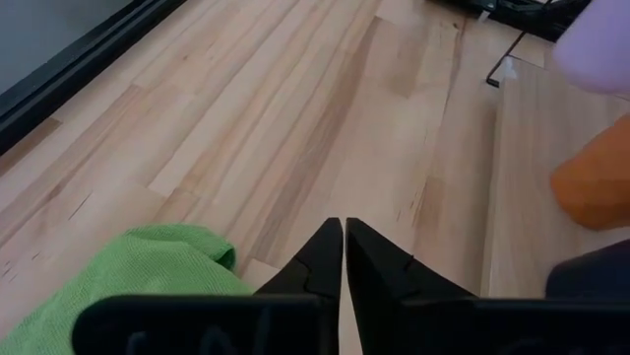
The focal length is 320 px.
(1) Find the depth of pixel (497, 144).
Solution: 34.6 cm
(2) I need to know: is pixel (156, 285) nearer the camera than pixel (189, 43) is? Yes or no?
Solution: Yes
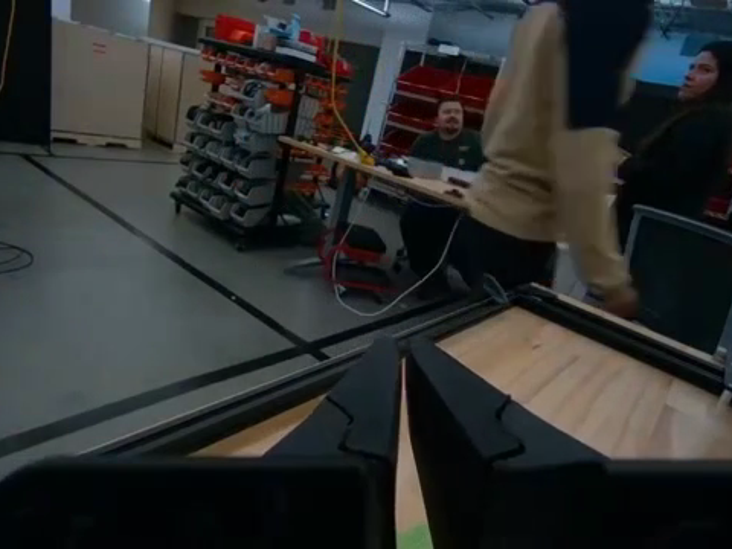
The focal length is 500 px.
(3) Find the depth of pixel (229, 70).
Solution: 349.7 cm
(4) I need to know: is pixel (124, 95) nearer the camera than pixel (154, 144) is? Yes or no?
Solution: Yes
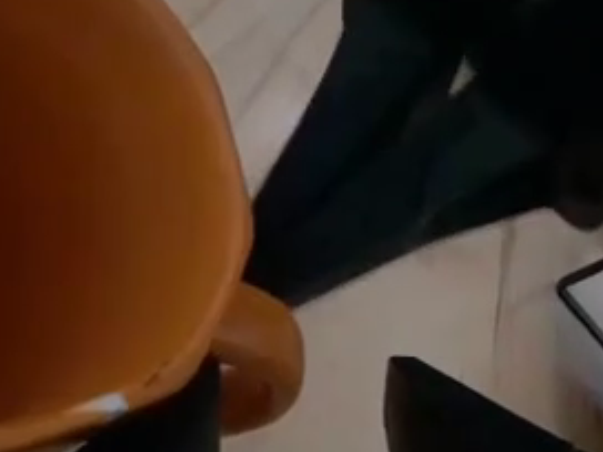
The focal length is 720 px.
(5) Find the depth of pixel (573, 419).
Solution: 37.2 cm
(6) I need to know: is pixel (202, 293) nearer the camera than pixel (415, 235) is? Yes or no?
Solution: Yes
